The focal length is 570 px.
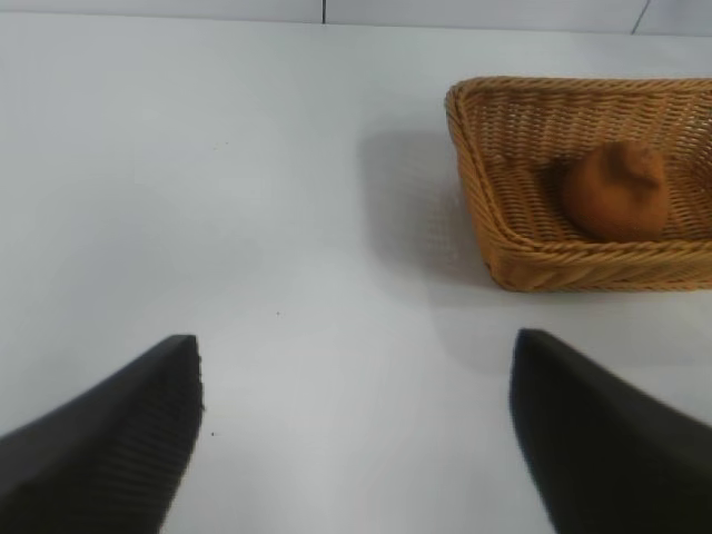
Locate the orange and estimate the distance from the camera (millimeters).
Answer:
(614,193), 462 millimeters

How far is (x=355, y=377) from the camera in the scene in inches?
15.55

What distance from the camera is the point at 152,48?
24.14 inches

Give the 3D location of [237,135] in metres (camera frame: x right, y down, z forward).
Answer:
(-0.118, -0.110, 0.542)

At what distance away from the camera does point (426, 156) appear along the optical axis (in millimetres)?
547

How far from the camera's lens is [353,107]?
0.584 meters

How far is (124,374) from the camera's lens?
99 mm

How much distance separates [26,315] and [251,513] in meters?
0.211

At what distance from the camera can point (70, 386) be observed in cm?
37.1

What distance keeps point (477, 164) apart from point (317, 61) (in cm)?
28.8

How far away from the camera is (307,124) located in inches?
22.08

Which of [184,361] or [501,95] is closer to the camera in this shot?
[184,361]

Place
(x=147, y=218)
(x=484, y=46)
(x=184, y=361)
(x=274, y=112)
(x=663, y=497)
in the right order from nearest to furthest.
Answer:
(x=663, y=497) < (x=184, y=361) < (x=147, y=218) < (x=274, y=112) < (x=484, y=46)

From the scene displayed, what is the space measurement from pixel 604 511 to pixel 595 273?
0.342 meters

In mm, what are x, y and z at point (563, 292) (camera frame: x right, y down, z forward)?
(159, 32, 457)

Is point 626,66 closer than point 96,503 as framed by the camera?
No

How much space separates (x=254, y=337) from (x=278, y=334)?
1.7cm

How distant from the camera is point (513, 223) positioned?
1.562 feet

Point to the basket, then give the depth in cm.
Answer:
(481, 205), 40.3 cm
